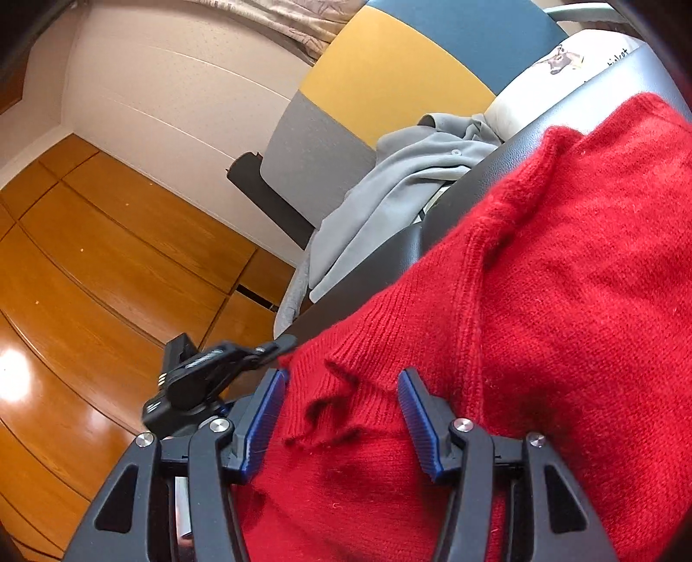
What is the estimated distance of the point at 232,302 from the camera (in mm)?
1173

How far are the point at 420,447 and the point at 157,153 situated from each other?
1631mm

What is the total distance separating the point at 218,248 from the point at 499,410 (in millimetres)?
1412

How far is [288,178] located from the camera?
858 mm

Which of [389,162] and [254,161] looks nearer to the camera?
[389,162]

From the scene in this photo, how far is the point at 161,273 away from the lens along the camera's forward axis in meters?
1.015

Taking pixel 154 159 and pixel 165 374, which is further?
pixel 154 159

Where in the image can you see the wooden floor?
(86, 281)

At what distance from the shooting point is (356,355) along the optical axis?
152 mm

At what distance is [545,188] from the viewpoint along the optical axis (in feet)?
0.307

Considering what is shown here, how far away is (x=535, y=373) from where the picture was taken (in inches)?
2.84

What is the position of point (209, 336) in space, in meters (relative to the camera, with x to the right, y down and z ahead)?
(-0.564, 0.155, 1.037)

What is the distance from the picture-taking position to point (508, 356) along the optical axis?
84mm

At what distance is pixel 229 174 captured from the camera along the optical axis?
0.992 meters

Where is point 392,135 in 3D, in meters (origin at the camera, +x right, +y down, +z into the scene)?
(0.132, -0.421, 0.572)

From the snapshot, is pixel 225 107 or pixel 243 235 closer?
pixel 225 107

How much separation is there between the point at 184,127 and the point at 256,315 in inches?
40.38

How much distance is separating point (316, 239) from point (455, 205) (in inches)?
23.65
